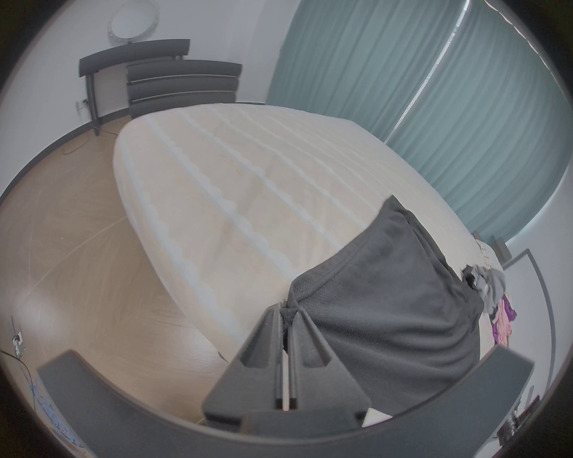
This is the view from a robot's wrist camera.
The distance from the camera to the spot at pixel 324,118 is 686 millimeters.
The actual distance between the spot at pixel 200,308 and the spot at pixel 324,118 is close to 902 millimeters.
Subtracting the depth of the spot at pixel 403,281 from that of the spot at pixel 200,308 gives -69 millimeters.
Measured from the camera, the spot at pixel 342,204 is 250 millimeters away.
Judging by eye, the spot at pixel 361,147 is 550 millimeters from the camera.
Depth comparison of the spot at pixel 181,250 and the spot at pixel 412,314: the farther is the spot at pixel 412,314.
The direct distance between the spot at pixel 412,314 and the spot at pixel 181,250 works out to 286 millimeters.
